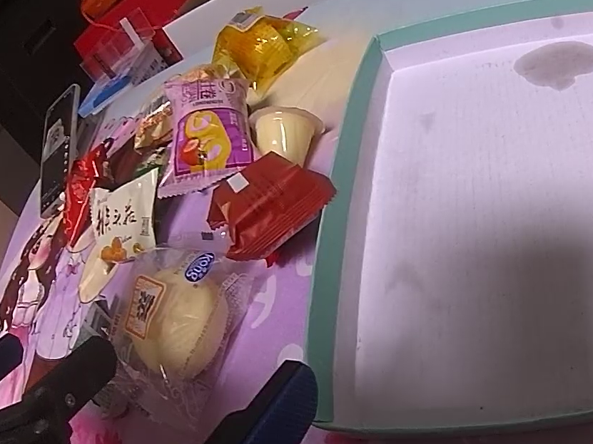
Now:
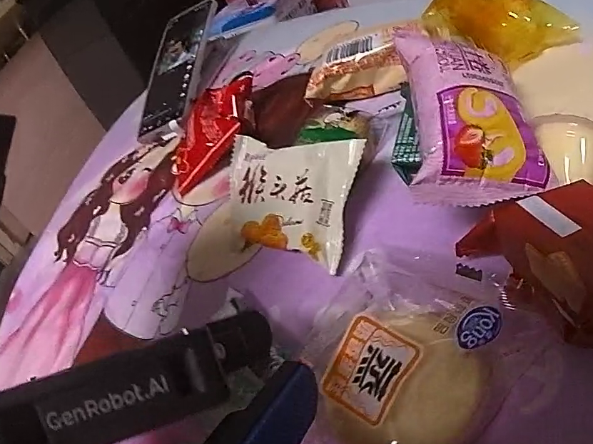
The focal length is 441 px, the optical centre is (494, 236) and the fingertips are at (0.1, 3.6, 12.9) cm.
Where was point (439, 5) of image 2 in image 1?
[219, 47]
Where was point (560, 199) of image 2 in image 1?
[249, 169]
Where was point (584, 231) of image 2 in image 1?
[248, 185]
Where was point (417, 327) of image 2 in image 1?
[165, 274]
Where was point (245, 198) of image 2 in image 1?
[100, 232]
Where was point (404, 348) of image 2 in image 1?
[156, 287]
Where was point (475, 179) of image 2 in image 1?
[200, 172]
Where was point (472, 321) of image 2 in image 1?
[195, 263]
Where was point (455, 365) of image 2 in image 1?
[188, 294]
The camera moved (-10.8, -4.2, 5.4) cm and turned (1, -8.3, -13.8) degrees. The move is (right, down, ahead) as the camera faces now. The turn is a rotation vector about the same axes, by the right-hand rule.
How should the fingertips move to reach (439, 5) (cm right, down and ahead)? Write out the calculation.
Same point in image 1: (219, 47)
Lens distortion: too large to triangulate
Depth ≈ 28.0 cm
Right of the camera ≈ -3.9 cm
Down from the camera ≈ -16.4 cm
From the fingertips = (right, down, depth) − fingertips = (-3.9, -16.4, 28.0) − (0.1, 3.6, 12.9) = (-4.0, -20.0, 15.1) cm
Between the fingers? no
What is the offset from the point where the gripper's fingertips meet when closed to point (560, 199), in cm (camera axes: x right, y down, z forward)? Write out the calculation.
Same point in image 1: (249, 169)
Lens distortion: too large to triangulate
Depth ≈ 16.0 cm
Right of the camera = (x − centre x) × depth / focal length = (560 − 494) × 16.0 / 441 = 2.4 cm
Down from the camera = (y − centre y) × depth / focal length = (199 − 236) × 16.0 / 441 = -1.3 cm
From the fingertips = (right, down, depth) − fingertips = (2.4, -1.3, 16.0) − (0.1, 3.6, 12.9) = (2.3, -4.9, 3.1) cm
Between the fingers? no
